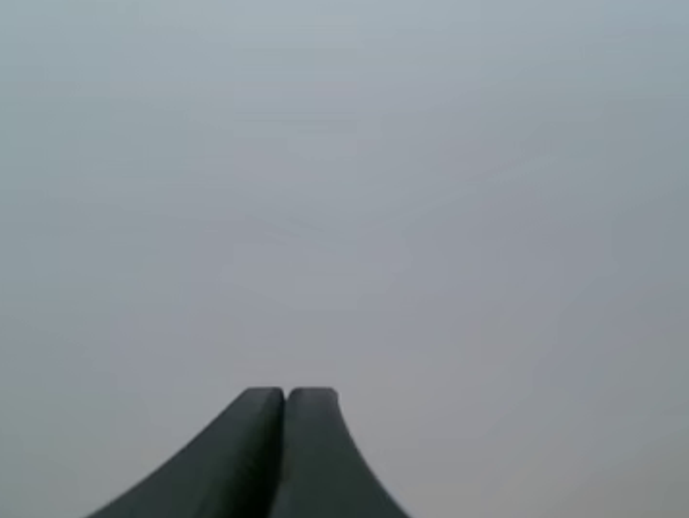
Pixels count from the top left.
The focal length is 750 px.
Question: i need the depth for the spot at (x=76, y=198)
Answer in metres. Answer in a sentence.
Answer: The spot at (x=76, y=198) appears at a camera distance of 0.472 m.

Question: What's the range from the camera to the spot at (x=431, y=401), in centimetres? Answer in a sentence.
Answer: Looking through the camera, the spot at (x=431, y=401) is about 50.3 cm away.

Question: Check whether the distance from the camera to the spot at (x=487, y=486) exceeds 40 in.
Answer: no

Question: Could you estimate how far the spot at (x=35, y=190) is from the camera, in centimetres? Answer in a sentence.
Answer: Measured from the camera, the spot at (x=35, y=190) is 47.4 cm away.

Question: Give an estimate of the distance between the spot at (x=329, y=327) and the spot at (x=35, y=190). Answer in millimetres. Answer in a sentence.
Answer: The distance of the spot at (x=329, y=327) from the spot at (x=35, y=190) is about 203 mm.

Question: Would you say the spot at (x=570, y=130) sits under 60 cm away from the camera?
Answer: yes

